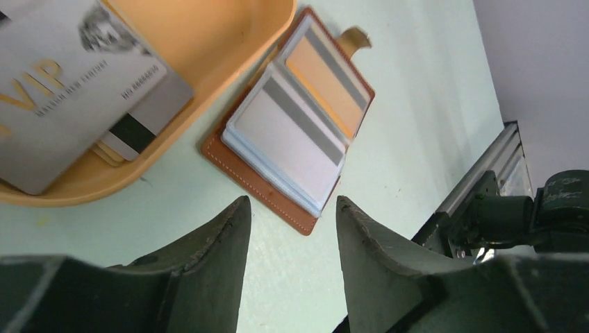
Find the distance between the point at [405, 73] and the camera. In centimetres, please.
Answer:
34.4 centimetres
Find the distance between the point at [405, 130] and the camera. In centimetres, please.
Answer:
33.1 centimetres
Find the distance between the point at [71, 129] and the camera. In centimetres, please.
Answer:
13.2 centimetres
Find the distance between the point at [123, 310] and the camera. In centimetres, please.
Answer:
4.5 centimetres
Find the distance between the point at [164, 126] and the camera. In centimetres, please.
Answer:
16.0 centimetres
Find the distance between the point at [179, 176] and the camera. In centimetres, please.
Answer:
17.1 centimetres
